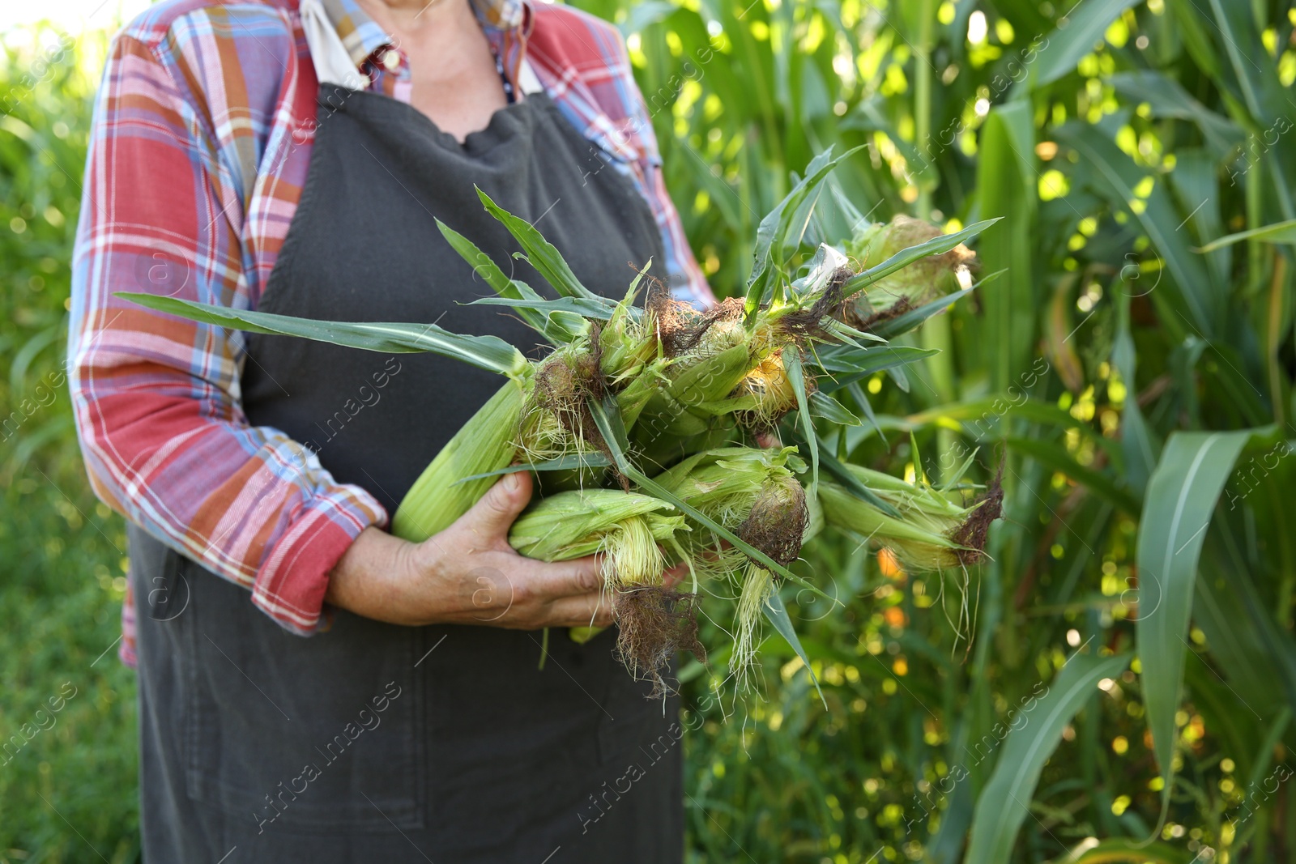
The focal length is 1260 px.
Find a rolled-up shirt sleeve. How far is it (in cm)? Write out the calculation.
Pixel: (183, 363)
Endpoints: (116, 41), (287, 627)
Size in the image = √((287 − 116)² + (627 − 41)²) = 610 px
Actual size ≈ 40.0 cm
Distance from the camera = focal length × actual size / size in the image = 1260 × 40.0 / 610 = 82.6 cm
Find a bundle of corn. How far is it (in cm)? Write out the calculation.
Pixel: (667, 419)
Endpoints: (129, 295), (991, 509)
Size in the image = √((991 − 129)² + (509 − 295)²) = 888 px
Actual size ≈ 52.9 cm
Distance from the camera = focal length × actual size / size in the image = 1260 × 52.9 / 888 = 75.1 cm
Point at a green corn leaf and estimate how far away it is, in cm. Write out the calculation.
Pixel: (349, 334)
Endpoints: (120, 295), (524, 358)
Size in the image = √((524 − 120)² + (358 − 295)²) = 409 px
Actual size ≈ 24.2 cm
Distance from the camera = focal length × actual size / size in the image = 1260 × 24.2 / 409 = 74.6 cm
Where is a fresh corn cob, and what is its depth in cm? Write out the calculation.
Pixel: (918, 521)
Endpoints: (820, 499), (984, 537)
Size in the image = √((984 − 820)² + (537 − 499)²) = 168 px
Actual size ≈ 11.1 cm
Distance from the camera = focal length × actual size / size in the image = 1260 × 11.1 / 168 = 83.2 cm
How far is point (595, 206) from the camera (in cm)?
103.0
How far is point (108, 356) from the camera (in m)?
0.809
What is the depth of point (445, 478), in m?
0.828
